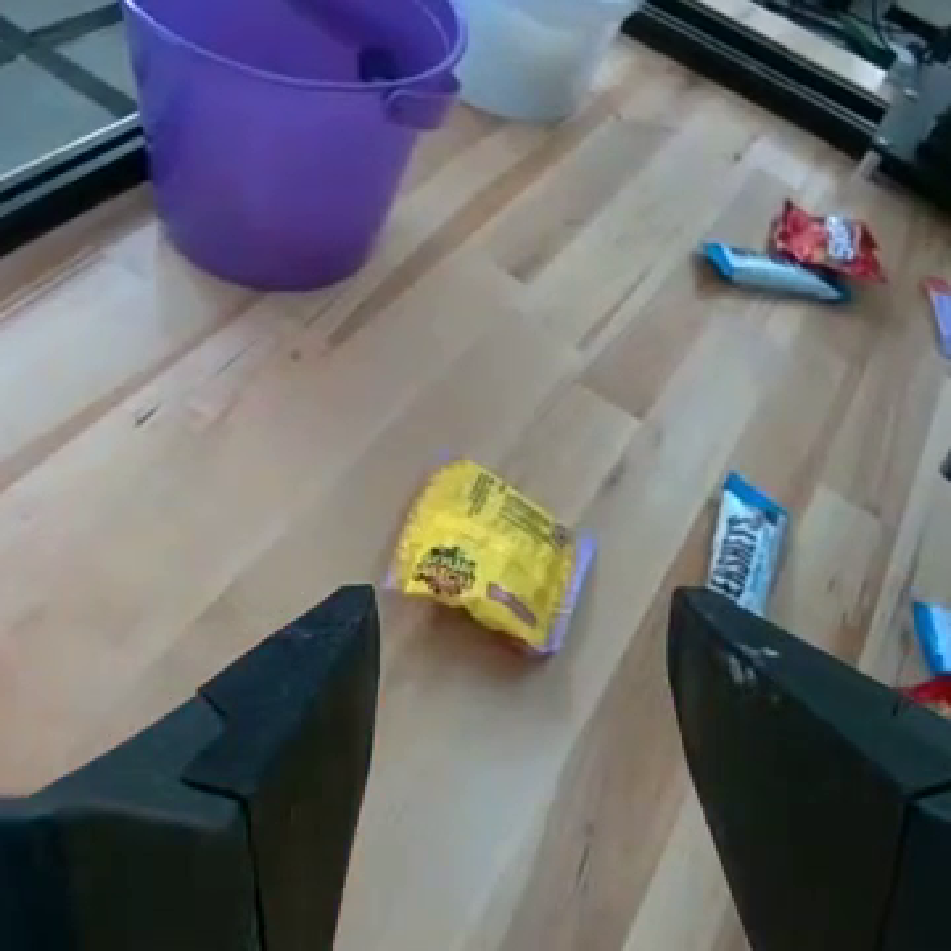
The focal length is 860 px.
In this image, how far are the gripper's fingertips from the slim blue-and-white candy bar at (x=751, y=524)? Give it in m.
0.287m
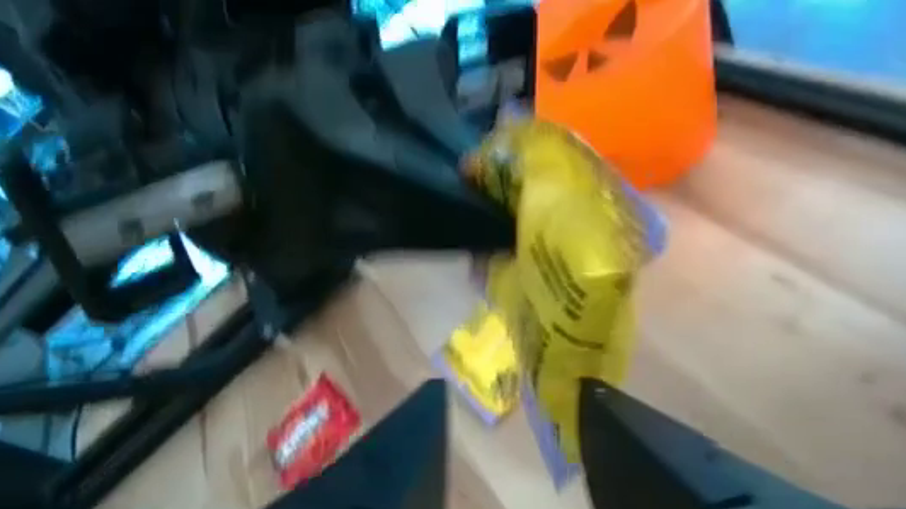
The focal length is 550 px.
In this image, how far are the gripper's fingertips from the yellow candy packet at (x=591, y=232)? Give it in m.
0.035m
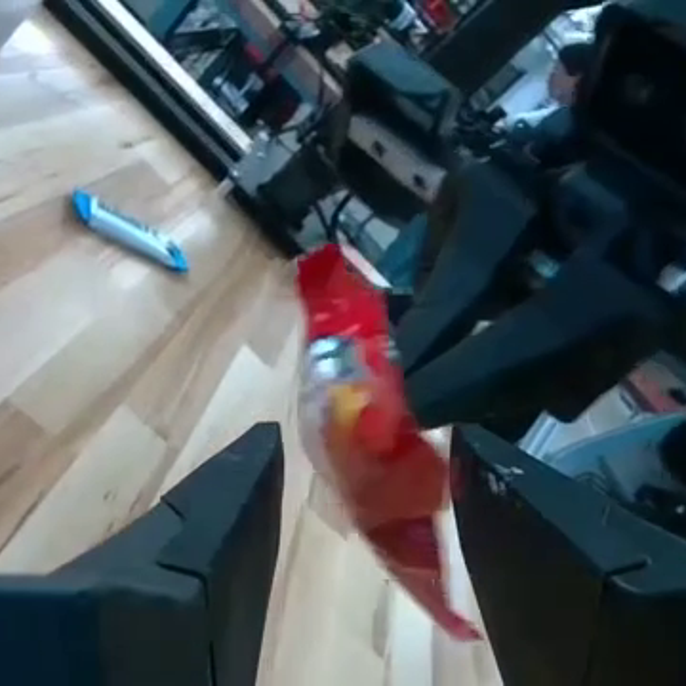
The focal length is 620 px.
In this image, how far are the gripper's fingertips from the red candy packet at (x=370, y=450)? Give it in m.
0.009m
